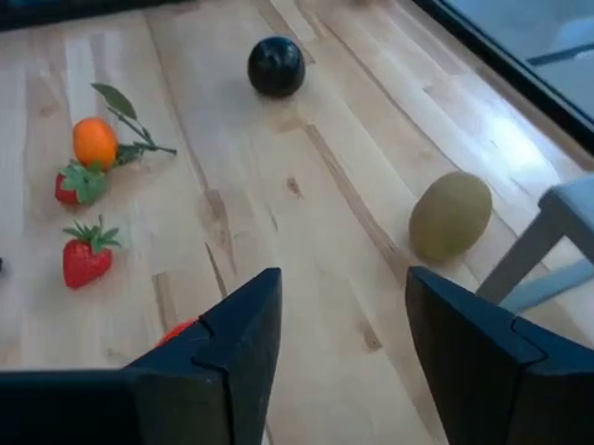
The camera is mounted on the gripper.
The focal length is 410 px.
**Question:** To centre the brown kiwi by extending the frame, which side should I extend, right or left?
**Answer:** right

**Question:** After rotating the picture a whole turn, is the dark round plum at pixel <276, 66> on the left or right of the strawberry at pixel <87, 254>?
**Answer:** right

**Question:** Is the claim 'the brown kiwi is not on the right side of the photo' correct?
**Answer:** no

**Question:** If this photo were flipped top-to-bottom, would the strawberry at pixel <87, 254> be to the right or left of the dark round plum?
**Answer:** left

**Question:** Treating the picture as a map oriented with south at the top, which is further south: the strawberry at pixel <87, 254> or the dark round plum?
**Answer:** the dark round plum

